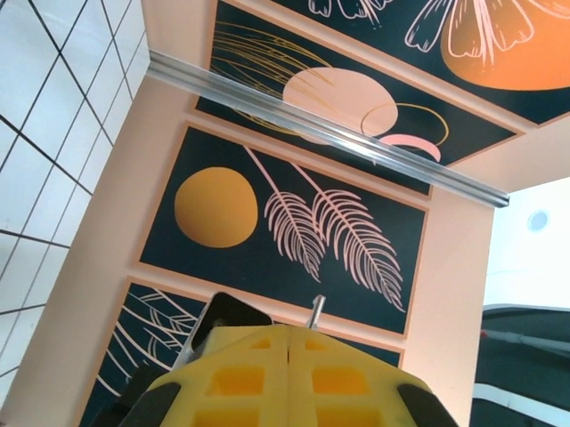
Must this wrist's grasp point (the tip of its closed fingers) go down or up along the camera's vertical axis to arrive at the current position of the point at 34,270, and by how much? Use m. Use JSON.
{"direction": "down", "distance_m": 0.046}

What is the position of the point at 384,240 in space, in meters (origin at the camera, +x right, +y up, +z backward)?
(0.242, -0.060, -0.845)

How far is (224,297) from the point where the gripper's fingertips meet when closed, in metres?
0.12

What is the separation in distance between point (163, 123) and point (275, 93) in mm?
252

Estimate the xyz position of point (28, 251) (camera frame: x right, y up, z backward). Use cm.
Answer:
(-34.0, -4.8, -46.4)

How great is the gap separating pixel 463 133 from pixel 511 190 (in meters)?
0.29

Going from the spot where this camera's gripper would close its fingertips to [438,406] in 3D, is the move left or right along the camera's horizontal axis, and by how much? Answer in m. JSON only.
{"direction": "right", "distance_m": 0.024}

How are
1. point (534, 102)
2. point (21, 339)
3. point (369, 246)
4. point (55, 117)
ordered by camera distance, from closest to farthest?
point (55, 117) < point (21, 339) < point (534, 102) < point (369, 246)

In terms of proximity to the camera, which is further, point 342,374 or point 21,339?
point 21,339

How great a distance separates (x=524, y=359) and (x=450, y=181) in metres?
1.69

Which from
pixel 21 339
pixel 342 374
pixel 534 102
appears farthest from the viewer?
pixel 534 102

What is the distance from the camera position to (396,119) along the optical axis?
0.75m

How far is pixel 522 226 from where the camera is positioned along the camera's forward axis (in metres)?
2.08

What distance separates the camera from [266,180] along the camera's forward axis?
79.7 cm

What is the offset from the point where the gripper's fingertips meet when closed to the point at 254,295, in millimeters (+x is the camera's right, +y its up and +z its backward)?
(-63, -135, -650)

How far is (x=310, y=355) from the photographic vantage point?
0.07 meters

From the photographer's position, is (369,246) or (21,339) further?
(369,246)

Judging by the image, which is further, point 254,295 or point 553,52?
point 254,295

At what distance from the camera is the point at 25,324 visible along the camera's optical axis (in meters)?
0.53

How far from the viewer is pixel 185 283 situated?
71.3cm

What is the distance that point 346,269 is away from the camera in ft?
2.65

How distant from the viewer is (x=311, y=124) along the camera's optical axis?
2.723 ft

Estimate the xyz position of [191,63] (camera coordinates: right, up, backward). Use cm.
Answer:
(-19.5, 32.5, -74.9)

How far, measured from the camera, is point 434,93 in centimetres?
64.2

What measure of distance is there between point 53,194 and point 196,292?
0.33 meters

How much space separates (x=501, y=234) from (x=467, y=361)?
5.407 ft

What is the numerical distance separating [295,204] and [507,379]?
205.2cm
